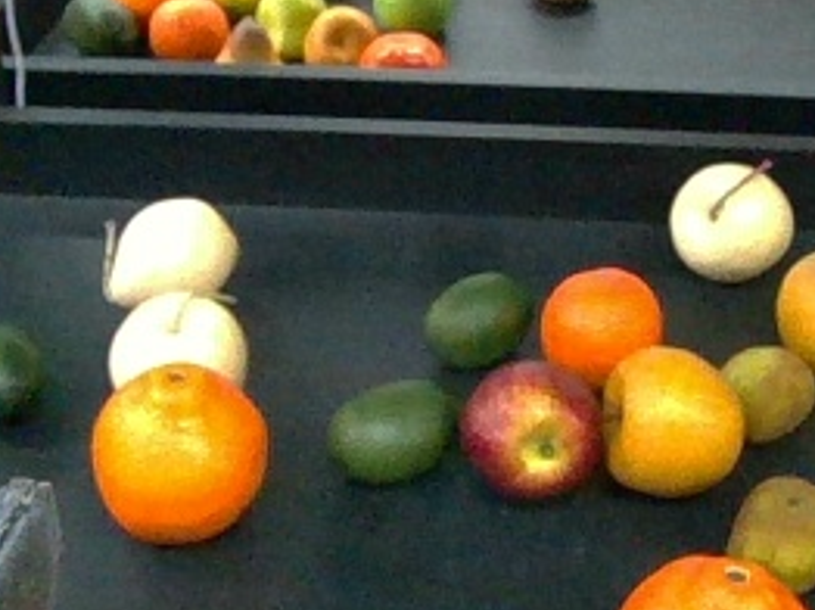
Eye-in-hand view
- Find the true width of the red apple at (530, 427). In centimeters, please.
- My estimate is 7.9 centimeters.
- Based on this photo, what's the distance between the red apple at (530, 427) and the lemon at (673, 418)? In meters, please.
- Around 0.082 meters, point to point.
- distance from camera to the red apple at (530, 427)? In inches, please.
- Somewhere near 27.9 inches.
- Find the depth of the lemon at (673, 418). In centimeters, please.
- 70.7 centimeters from the camera.
